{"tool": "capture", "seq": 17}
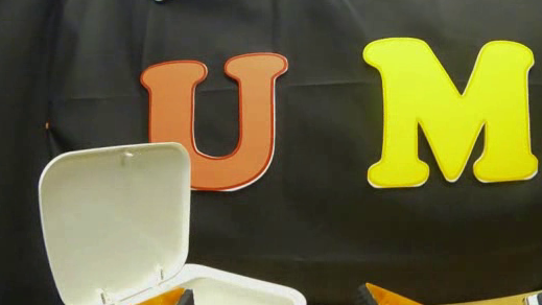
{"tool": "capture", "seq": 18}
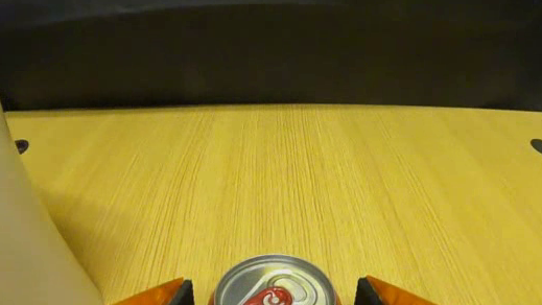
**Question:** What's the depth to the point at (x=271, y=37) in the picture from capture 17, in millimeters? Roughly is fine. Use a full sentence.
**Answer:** The camera is separated from the point at (x=271, y=37) in the picture from capture 17 by 592 millimeters.

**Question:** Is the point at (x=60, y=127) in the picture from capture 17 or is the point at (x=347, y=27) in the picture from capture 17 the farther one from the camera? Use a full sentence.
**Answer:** Looking at the point at (x=60, y=127) in the picture from capture 17 and the point at (x=347, y=27) in the picture from capture 17, the one further back is the point at (x=60, y=127) in the picture from capture 17.

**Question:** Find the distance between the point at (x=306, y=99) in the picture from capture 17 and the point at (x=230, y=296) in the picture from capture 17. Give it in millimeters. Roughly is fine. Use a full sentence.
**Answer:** In the real scene, the point at (x=306, y=99) in the picture from capture 17 and the point at (x=230, y=296) in the picture from capture 17 are separated by 382 millimeters, point to point.

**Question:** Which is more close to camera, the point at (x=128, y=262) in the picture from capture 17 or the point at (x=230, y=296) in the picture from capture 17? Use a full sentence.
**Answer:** Of the point at (x=128, y=262) in the picture from capture 17 and the point at (x=230, y=296) in the picture from capture 17, nearest the camera position is the point at (x=128, y=262) in the picture from capture 17.

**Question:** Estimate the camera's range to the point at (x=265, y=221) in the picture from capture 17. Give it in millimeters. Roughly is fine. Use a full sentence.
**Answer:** Seen from the camera, the point at (x=265, y=221) in the picture from capture 17 lies at a depth of 592 millimeters.

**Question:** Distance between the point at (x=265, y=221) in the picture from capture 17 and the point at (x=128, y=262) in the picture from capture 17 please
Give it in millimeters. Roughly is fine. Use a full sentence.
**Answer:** In the real scene, the point at (x=265, y=221) in the picture from capture 17 and the point at (x=128, y=262) in the picture from capture 17 are separated by 313 millimeters, point to point.

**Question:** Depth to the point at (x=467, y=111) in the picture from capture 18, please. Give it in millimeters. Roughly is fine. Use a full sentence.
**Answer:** The picture puts the point at (x=467, y=111) in the picture from capture 18 at a depth of 483 millimeters.

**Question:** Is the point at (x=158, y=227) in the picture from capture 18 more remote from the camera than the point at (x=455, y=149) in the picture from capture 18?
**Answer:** No

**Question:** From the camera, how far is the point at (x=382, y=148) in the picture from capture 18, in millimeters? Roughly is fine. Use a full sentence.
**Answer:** The camera's distance to the point at (x=382, y=148) in the picture from capture 18 comes out to 396 millimeters.

